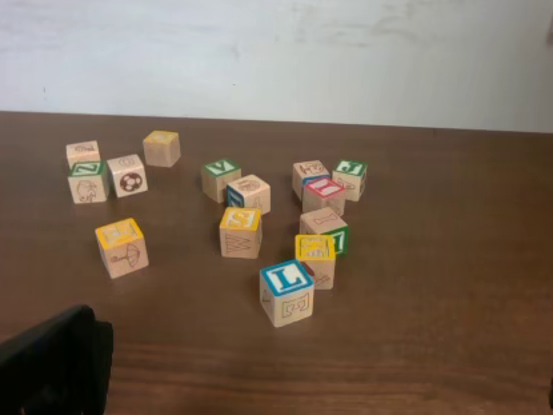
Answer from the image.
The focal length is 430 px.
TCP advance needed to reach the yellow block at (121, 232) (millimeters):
217
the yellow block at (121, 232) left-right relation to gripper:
left
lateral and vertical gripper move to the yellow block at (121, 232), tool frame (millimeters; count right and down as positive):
(-151, 112)
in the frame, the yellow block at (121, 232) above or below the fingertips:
above
